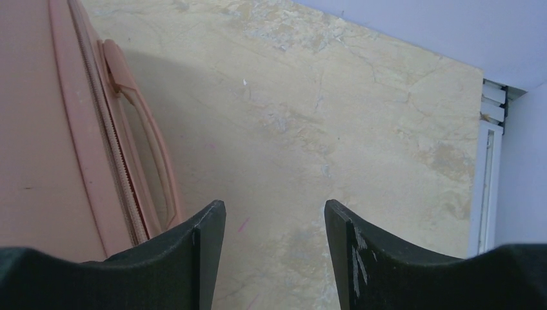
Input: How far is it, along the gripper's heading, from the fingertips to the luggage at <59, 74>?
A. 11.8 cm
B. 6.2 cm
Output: A. 11.8 cm
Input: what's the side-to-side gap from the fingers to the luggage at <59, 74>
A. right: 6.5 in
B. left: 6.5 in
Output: B. left: 6.5 in
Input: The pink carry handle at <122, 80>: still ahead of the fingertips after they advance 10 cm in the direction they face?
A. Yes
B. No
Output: A. Yes
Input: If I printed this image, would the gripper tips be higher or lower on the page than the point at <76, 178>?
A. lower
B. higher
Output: A. lower
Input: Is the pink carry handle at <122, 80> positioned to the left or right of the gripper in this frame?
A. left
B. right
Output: A. left
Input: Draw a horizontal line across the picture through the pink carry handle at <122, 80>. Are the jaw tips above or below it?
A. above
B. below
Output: B. below
